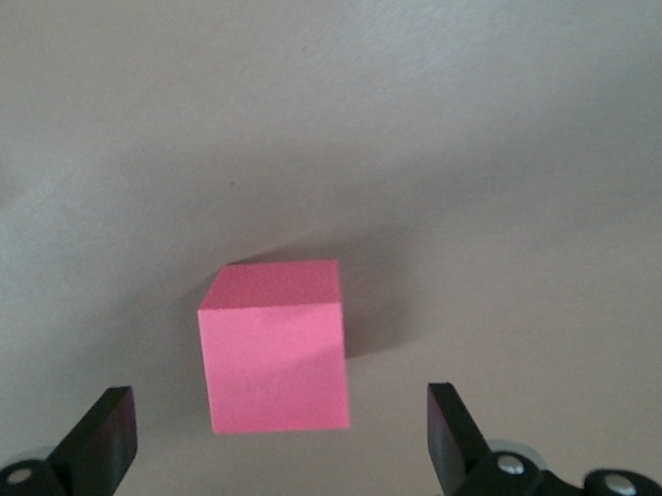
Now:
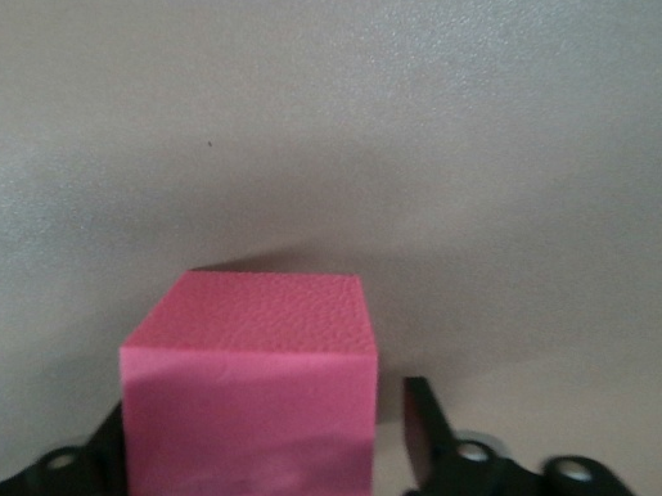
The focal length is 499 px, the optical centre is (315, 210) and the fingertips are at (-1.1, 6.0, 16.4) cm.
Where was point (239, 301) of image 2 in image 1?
[260, 280]
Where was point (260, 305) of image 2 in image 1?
[273, 282]
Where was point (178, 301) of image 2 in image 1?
[223, 283]
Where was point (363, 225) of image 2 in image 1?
[335, 224]
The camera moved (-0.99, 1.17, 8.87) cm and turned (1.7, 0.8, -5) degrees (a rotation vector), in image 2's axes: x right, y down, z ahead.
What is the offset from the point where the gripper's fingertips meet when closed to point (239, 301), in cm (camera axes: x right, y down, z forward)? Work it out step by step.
Match in image 1: (260, 280)
Lens distortion: small, but the parallax is too slight for a reliable depth
Depth by eye ≈ 14.7 cm
Right of the camera = (x − centre x) × depth ÷ focal length = (239 − 315) × 14.7 ÷ 499 = -2.2 cm
Down from the camera = (y − centre y) × depth ÷ focal length = (301 − 210) × 14.7 ÷ 499 = 2.7 cm
Offset = (right, down, depth) − fingertips = (-2.2, 2.7, 14.7) − (-1.1, 6.0, 16.4) = (-1.1, -3.3, -1.7) cm
Between the fingers? no
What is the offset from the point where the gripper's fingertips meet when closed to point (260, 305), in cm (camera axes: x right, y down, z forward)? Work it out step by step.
Match in image 1: (273, 282)
Lens distortion: small, but the parallax is too slight for a reliable depth
Depth by eye ≈ 14.5 cm
Right of the camera = (x − centre x) × depth ÷ focal length = (260 − 315) × 14.5 ÷ 499 = -1.6 cm
Down from the camera = (y − centre y) × depth ÷ focal length = (305 − 210) × 14.5 ÷ 499 = 2.8 cm
Offset = (right, down, depth) − fingertips = (-1.6, 2.8, 14.5) − (-1.1, 6.0, 16.4) = (-0.5, -3.2, -1.9) cm
Between the fingers? no
